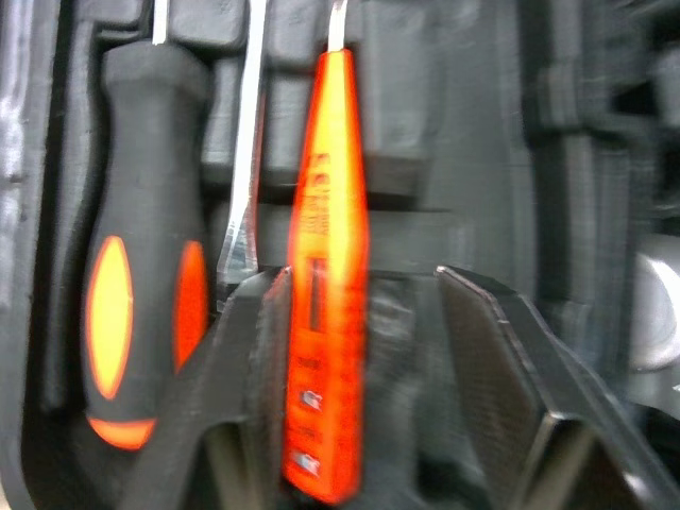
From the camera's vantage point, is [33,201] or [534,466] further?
[33,201]

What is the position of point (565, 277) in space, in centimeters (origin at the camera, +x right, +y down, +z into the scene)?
(6.6, 0.7, 12.3)

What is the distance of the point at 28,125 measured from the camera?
9.2 cm

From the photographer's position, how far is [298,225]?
4.06 inches

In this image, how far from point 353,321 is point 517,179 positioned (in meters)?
0.071

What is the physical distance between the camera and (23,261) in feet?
0.291

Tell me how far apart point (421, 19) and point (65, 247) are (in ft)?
0.341

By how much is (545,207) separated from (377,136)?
0.199 feet

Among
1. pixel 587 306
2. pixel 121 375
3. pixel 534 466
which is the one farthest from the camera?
pixel 587 306

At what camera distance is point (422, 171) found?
108 mm

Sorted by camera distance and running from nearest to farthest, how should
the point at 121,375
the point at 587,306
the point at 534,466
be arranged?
1. the point at 534,466
2. the point at 121,375
3. the point at 587,306

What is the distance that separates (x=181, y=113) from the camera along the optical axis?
96 millimetres

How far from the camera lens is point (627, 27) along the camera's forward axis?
123 millimetres

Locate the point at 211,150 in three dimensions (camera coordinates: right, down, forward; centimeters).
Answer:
(-3.1, -2.5, 10.0)

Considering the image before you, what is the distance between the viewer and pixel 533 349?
0.214 feet

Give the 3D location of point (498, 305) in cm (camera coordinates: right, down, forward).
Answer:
(2.8, 0.9, 7.3)

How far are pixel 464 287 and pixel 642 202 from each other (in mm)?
77

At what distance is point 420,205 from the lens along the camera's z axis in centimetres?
11.5

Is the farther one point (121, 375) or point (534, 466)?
point (121, 375)

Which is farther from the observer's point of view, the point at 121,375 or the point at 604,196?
the point at 604,196

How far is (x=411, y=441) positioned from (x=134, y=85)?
0.359ft

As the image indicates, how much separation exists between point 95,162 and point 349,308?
6.8 centimetres

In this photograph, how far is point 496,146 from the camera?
126 millimetres
